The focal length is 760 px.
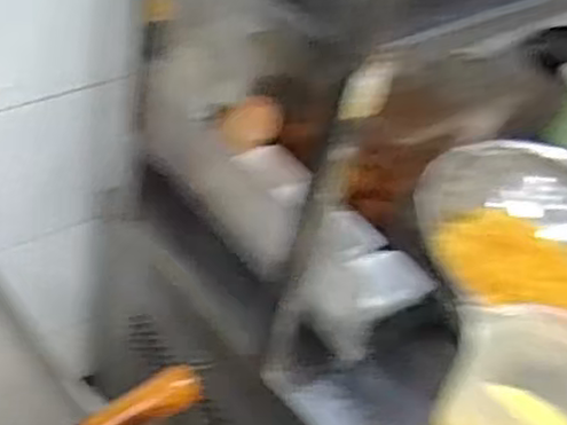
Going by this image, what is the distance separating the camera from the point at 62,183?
1078mm

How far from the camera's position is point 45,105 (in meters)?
1.003

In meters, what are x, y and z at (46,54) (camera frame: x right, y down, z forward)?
(-0.309, -0.209, 0.969)

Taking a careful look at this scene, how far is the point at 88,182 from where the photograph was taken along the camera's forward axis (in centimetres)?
110.1

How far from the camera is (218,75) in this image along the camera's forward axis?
1085 mm

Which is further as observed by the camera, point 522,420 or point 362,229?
point 362,229

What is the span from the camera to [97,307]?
48.26 inches

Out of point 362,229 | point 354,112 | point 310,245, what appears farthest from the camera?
point 362,229

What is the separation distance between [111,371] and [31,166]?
0.414 metres

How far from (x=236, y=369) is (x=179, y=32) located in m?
0.457

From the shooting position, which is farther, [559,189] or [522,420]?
[559,189]

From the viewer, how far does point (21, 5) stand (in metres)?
0.933

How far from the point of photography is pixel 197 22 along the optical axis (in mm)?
1024

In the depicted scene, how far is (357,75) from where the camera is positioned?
0.698 metres

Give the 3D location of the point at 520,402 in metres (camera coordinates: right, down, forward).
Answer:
(0.210, 0.177, 0.765)

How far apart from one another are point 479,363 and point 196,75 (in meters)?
0.545

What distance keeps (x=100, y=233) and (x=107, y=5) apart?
363mm

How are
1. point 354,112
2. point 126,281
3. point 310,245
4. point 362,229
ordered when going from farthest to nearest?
point 126,281 > point 362,229 > point 310,245 > point 354,112

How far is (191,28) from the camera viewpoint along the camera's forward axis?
1.030m

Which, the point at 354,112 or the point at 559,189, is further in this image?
the point at 559,189

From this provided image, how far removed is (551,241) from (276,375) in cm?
42.2

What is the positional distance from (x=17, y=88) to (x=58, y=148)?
108 mm

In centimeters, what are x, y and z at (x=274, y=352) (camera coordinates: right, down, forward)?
(-1.4, 16.8, 93.1)
